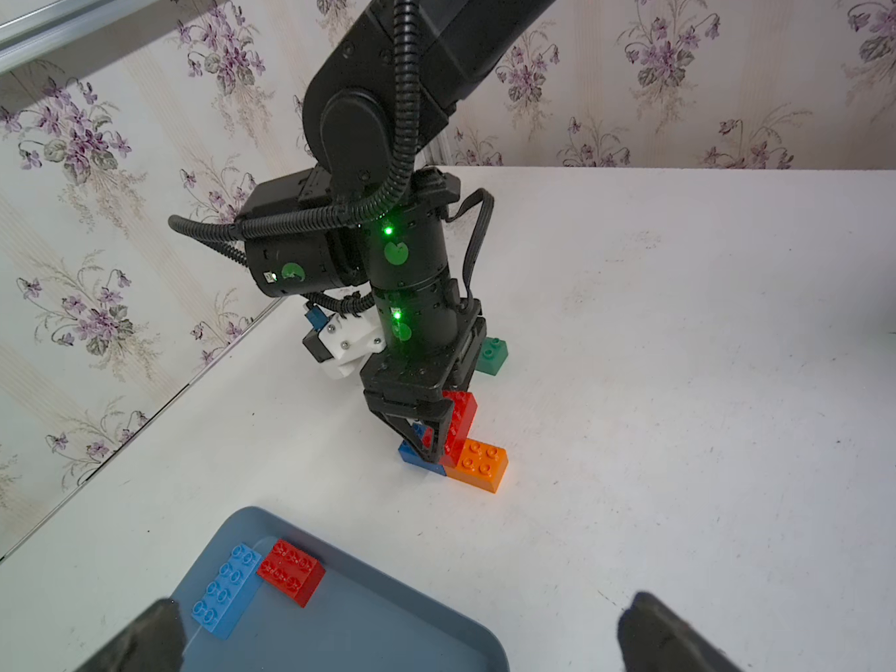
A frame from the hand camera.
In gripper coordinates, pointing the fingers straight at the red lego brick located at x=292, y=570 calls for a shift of 9.5 centimetres left and 22.3 centimetres down.
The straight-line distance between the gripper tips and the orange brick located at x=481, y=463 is 29.5 centimetres.
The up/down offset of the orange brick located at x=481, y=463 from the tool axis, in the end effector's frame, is 15.5 centimetres down.
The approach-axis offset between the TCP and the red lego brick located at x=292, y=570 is 19.7 centimetres.
